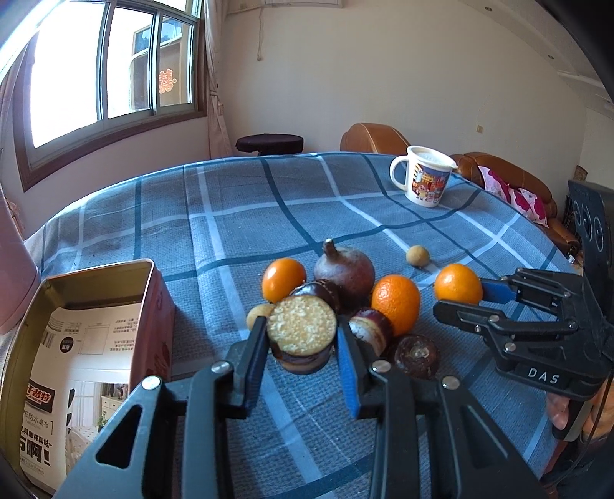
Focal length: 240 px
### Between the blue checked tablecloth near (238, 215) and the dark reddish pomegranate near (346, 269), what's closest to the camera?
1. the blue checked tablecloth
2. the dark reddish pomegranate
2. the dark reddish pomegranate

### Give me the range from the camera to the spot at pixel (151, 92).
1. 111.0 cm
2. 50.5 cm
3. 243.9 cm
1. 111.0 cm

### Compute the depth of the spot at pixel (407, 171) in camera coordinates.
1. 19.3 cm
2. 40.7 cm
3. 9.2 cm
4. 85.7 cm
2. 40.7 cm

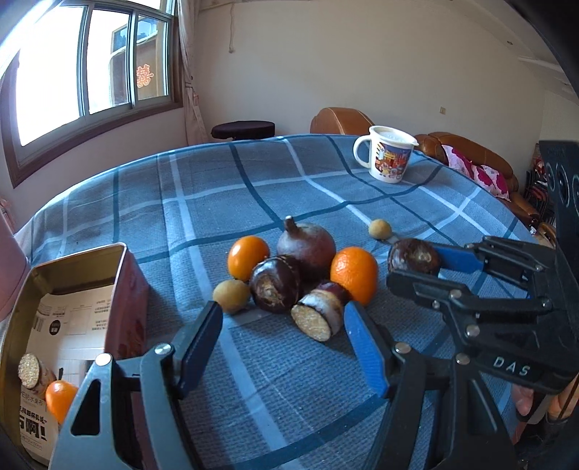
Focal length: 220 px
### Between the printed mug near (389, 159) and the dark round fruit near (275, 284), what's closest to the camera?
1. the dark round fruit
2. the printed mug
1. the dark round fruit

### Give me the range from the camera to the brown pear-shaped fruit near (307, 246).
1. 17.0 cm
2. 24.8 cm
1. 17.0 cm

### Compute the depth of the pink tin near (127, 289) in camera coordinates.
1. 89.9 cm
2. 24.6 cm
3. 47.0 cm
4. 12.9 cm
4. 12.9 cm

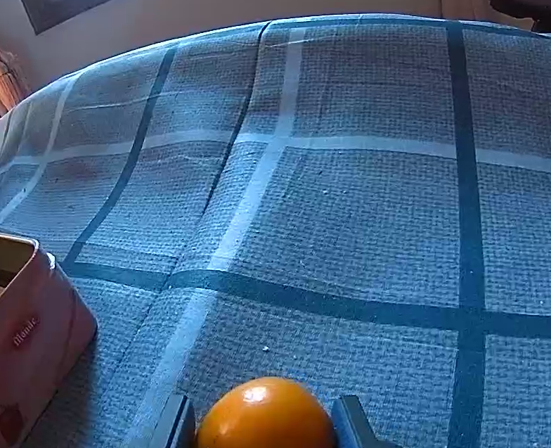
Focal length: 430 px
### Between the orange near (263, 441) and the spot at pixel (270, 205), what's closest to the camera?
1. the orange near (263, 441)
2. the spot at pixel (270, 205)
1. the orange near (263, 441)

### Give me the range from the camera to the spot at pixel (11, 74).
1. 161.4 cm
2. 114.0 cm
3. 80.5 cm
3. 80.5 cm

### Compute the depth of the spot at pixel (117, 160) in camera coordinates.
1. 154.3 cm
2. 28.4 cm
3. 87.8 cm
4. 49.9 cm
2. 28.4 cm

